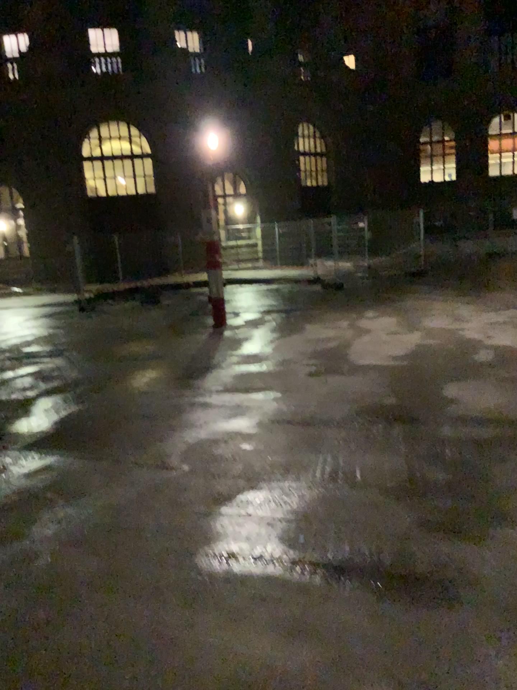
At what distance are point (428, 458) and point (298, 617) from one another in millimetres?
1719

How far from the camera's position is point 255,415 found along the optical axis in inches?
185

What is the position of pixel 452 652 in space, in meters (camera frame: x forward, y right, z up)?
(1.89, 0.64, -1.04)

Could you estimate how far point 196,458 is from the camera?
382cm

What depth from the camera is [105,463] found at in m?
3.83

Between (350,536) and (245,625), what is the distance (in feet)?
2.53

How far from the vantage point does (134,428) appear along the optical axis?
457 centimetres

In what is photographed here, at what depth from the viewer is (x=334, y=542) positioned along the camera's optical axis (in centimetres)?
265

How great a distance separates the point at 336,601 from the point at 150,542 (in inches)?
38.9

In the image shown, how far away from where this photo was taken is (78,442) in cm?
433

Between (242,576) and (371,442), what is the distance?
176 centimetres

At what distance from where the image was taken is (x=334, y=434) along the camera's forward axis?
13.6 feet

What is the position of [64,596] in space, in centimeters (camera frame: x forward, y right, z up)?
(237, -80, -107)

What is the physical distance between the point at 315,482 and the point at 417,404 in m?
1.67

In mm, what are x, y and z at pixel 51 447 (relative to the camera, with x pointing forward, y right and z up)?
(4246, -1525, -813)

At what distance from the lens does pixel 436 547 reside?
255 cm

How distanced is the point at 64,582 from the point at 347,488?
1.55 meters

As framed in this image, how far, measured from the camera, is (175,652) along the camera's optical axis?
1980mm
